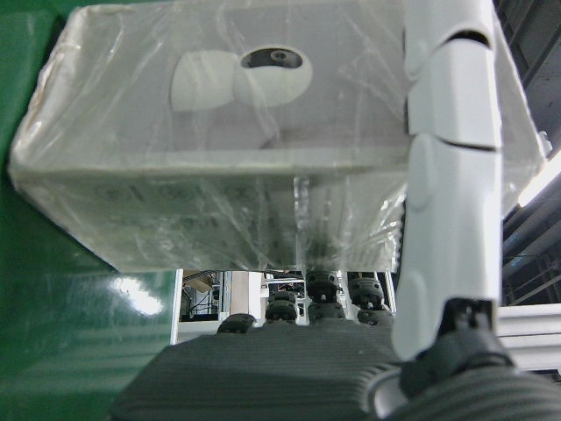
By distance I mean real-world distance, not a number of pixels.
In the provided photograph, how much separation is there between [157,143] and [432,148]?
0.067m

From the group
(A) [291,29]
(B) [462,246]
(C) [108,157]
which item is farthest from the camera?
(A) [291,29]

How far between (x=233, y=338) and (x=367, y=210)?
0.051 metres

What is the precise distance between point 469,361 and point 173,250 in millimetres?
108

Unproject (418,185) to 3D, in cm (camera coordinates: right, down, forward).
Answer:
(2.5, -0.5, 7.5)

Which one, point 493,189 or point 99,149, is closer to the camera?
point 493,189

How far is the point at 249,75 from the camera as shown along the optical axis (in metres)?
0.114

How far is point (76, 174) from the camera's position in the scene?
0.102m

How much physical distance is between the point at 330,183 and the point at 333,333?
3.7 cm

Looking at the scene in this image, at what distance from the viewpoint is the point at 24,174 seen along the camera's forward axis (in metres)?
0.103

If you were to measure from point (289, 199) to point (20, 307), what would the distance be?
8.7 cm

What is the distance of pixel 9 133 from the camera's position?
0.114m

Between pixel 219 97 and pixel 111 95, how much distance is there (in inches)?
1.23

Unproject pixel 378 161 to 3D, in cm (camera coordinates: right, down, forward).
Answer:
(2.3, -1.2, 9.8)

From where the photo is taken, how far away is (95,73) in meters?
0.120

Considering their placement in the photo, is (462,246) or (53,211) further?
(53,211)

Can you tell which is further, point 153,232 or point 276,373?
point 153,232

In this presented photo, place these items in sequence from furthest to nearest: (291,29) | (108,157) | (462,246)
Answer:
(291,29), (108,157), (462,246)

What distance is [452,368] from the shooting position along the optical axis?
67mm

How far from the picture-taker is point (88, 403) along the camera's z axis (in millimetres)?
162

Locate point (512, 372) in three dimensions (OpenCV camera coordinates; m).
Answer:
(0.037, 0.025, 0.064)

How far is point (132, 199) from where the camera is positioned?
113 mm

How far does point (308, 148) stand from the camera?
0.100 metres
